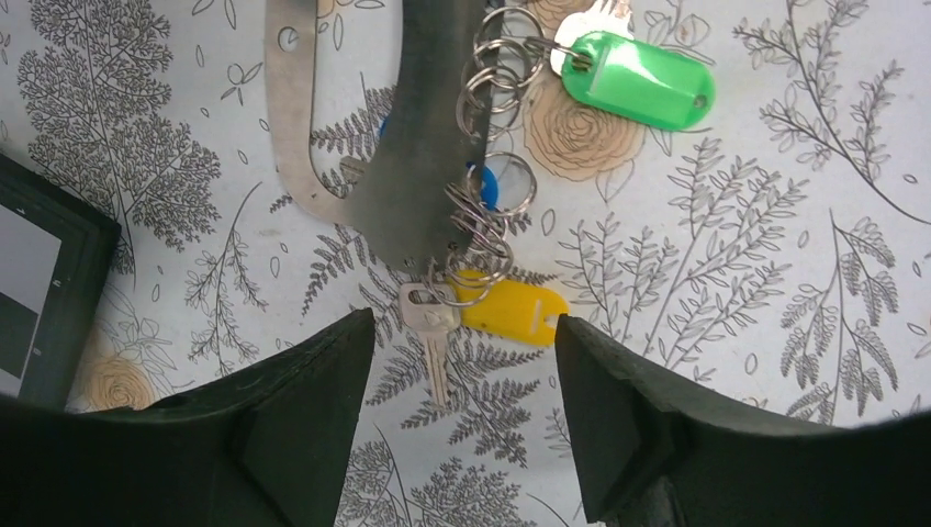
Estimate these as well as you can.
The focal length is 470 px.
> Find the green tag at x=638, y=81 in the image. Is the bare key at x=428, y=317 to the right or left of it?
Left
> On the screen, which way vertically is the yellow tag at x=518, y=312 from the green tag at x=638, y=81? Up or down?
Down
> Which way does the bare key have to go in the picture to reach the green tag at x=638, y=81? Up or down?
Up
